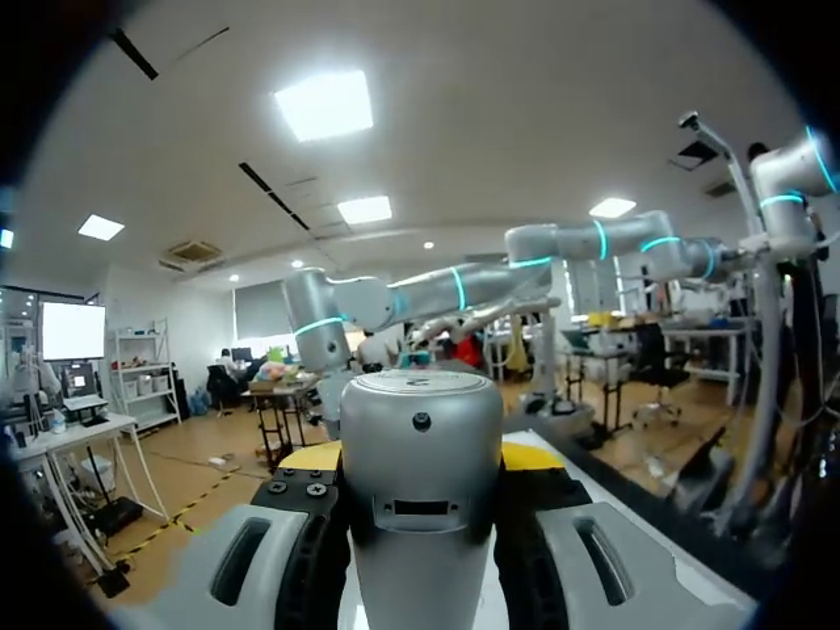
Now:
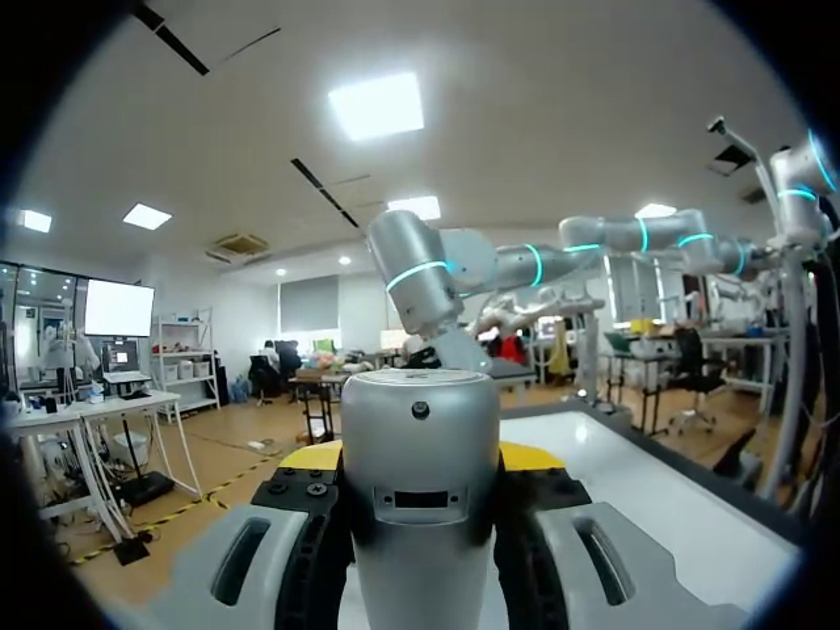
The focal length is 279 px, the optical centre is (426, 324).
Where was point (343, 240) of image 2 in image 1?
[294, 244]
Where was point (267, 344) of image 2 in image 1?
[223, 353]
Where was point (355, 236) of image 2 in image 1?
[306, 239]
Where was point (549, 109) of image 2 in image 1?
[504, 106]
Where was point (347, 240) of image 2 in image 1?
[298, 244]
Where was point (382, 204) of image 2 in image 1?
[331, 206]
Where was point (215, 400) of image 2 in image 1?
[176, 415]
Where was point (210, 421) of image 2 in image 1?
[172, 438]
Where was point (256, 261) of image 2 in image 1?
[210, 268]
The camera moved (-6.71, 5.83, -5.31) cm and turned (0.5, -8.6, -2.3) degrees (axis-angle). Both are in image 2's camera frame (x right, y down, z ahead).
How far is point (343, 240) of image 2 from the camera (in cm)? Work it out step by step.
Match in image 1: (294, 244)
Lens distortion: too large to triangulate
Estimated depth: about 410.9 cm
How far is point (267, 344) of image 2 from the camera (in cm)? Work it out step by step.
Match in image 1: (223, 353)
Lens distortion: too large to triangulate
Estimated depth: about 509.5 cm
